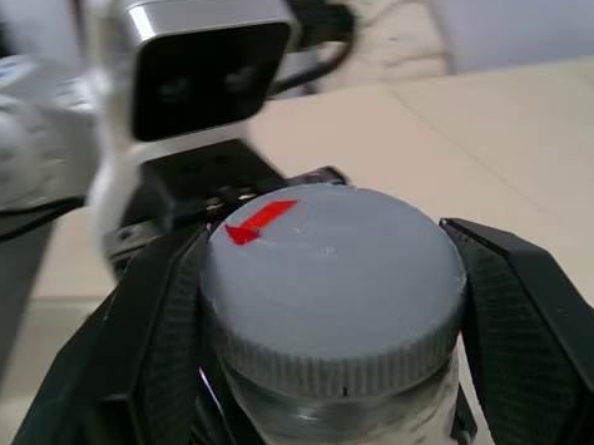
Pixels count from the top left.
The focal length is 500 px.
the spot at pixel x=414, y=377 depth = 3 in
depth excess of the spot at pixel x=65, y=98 over the spot at pixel x=380, y=391 = 5 in
farther target (the spot at pixel x=114, y=3, the spot at pixel x=273, y=334) = the spot at pixel x=114, y=3
